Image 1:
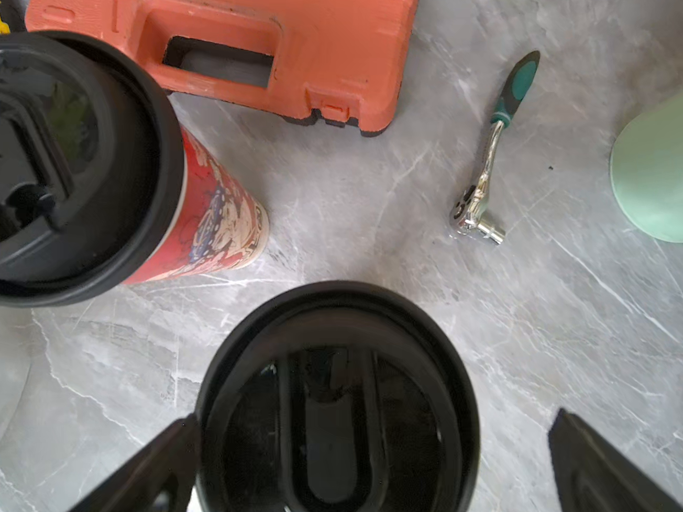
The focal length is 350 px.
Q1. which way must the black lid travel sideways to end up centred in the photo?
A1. right

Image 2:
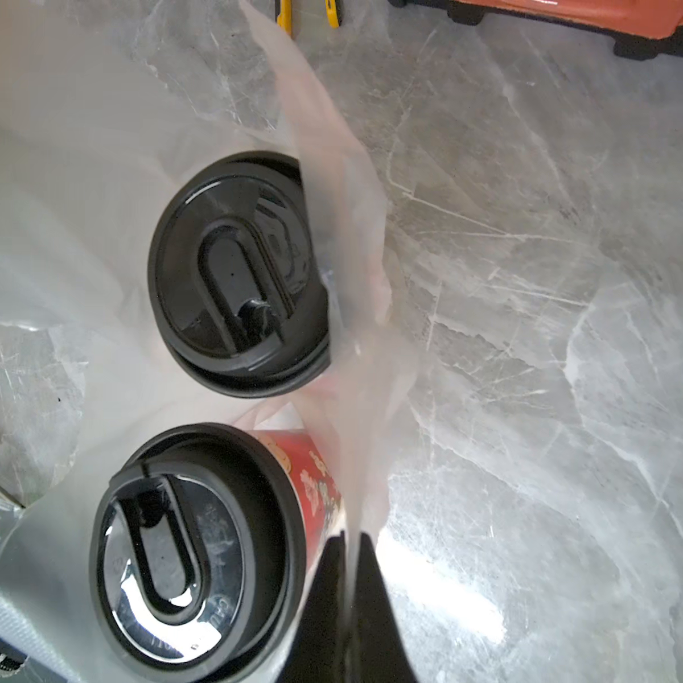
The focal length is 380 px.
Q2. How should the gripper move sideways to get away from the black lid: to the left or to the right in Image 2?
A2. right

